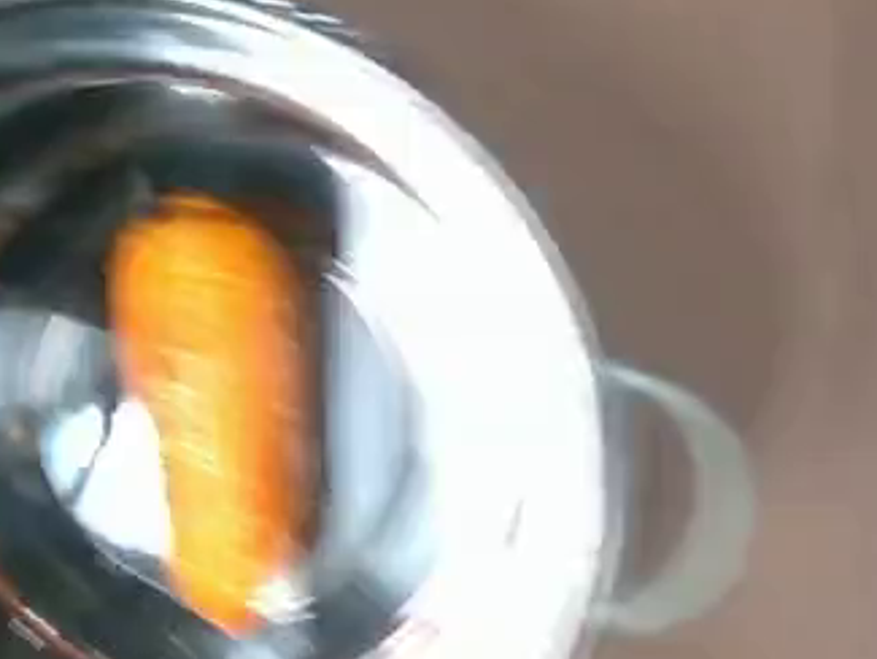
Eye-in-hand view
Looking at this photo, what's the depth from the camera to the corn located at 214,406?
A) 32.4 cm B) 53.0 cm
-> A)
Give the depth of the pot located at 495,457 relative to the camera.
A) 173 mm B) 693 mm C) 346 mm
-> C)
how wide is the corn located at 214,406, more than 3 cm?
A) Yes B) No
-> A)
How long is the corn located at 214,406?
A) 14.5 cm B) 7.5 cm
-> A)
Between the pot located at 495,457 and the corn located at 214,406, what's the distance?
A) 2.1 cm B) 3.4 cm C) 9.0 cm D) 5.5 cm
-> C)
